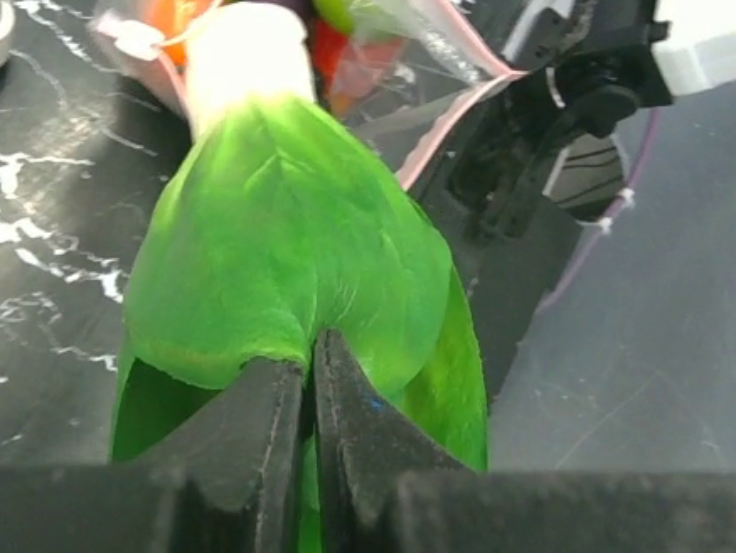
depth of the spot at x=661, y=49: 0.430 metres
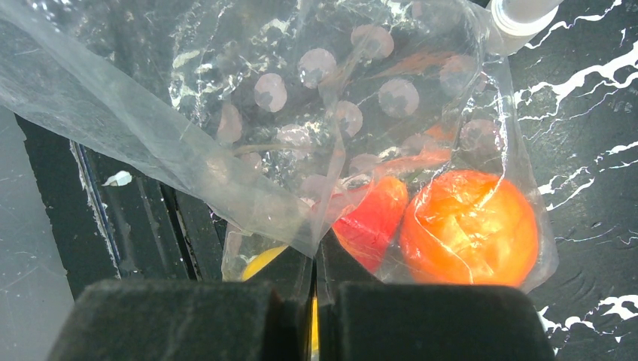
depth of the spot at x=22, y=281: 0.307 metres
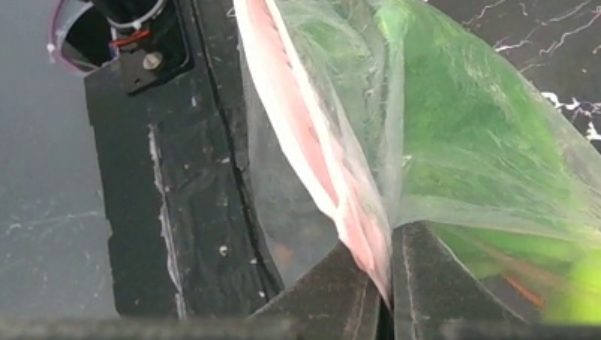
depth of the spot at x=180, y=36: 0.635 metres
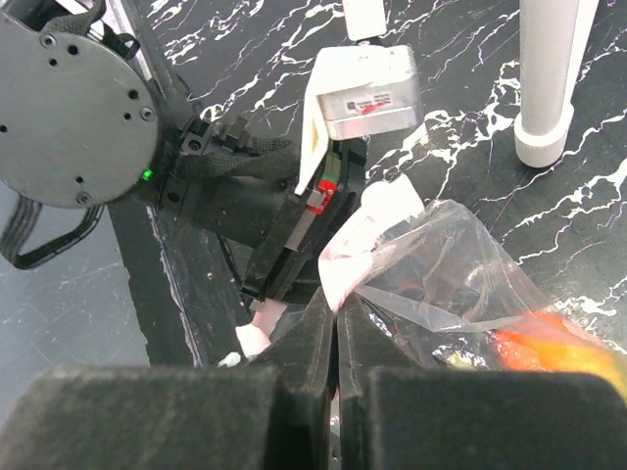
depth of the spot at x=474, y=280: 0.312 metres
